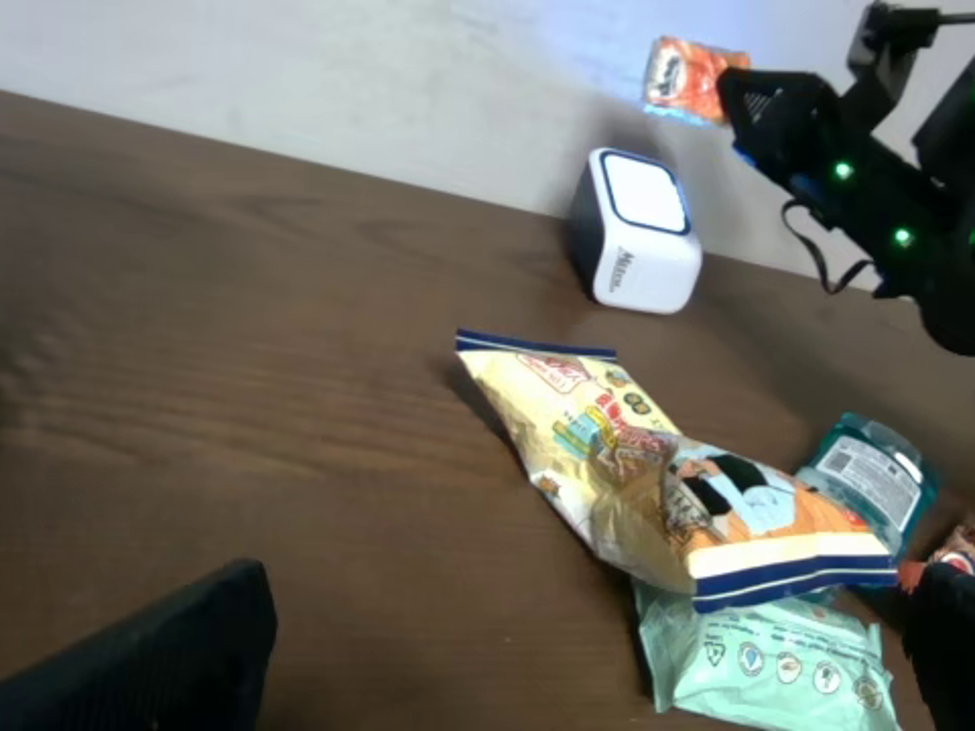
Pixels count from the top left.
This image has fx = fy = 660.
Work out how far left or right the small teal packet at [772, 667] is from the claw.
2.9 in right
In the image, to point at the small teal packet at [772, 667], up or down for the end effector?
down
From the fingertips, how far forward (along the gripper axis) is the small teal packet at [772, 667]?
4.4 in
